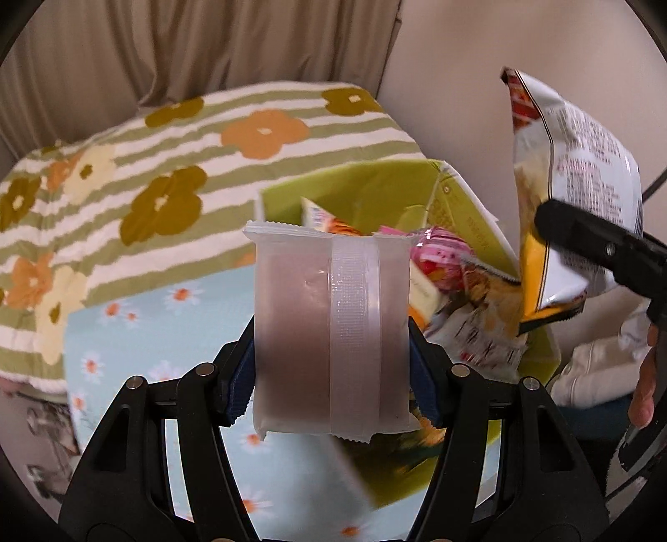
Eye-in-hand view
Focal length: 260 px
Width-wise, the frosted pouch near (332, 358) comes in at 5.8 centimeters.
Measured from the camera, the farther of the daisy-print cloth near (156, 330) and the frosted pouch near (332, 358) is the daisy-print cloth.
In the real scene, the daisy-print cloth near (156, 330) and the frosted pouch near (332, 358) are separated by 30.7 centimeters, point to point.
